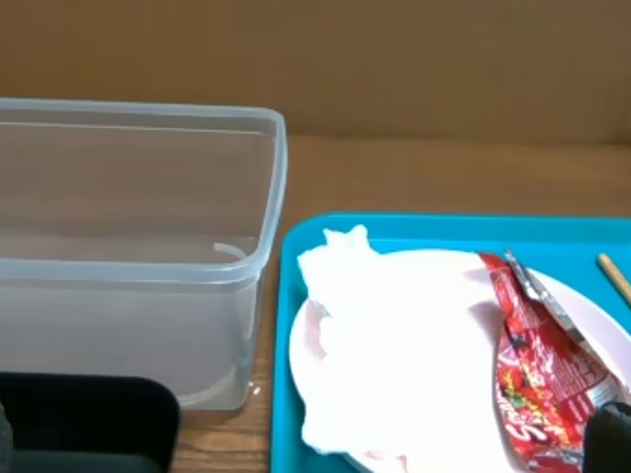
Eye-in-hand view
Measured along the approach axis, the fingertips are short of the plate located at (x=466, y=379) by 17.9 cm.
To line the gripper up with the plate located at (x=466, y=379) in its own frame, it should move 8.9 cm to the right and 14.8 cm down.
